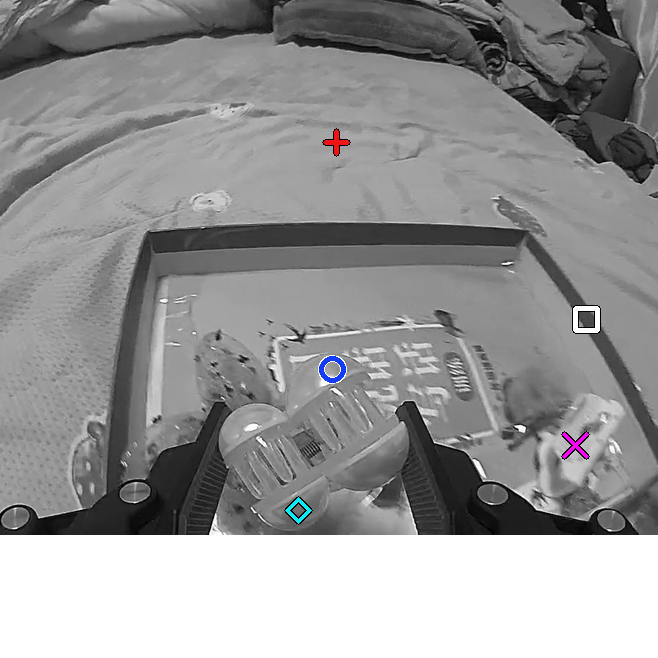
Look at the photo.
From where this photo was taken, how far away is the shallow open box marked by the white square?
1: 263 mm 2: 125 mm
1
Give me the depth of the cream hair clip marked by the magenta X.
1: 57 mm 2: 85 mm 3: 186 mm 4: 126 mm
3
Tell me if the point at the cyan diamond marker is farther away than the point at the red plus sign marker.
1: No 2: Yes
1
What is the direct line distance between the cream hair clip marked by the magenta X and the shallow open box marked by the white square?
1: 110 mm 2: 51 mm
1
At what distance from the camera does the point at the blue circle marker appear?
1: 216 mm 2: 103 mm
2
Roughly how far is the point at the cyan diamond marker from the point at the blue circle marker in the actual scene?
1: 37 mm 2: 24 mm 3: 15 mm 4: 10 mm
1
